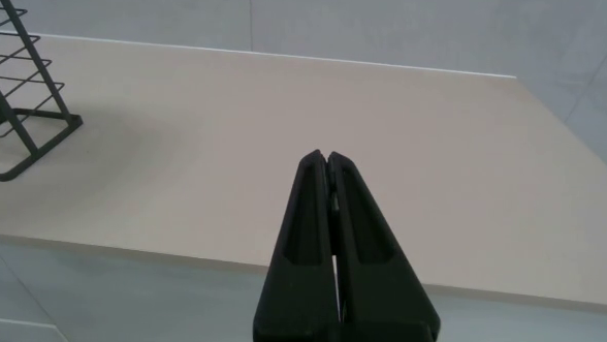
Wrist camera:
the spot at pixel (13, 176) observed depth:
42 cm
estimated 3D distance, the spot at pixel (13, 176) to the spot at pixel (237, 53):
46 cm
the spot at pixel (201, 102) compared to the spot at pixel (445, 5), nearer:
the spot at pixel (201, 102)
camera-to-spot at pixel (508, 53) distance:
74 cm
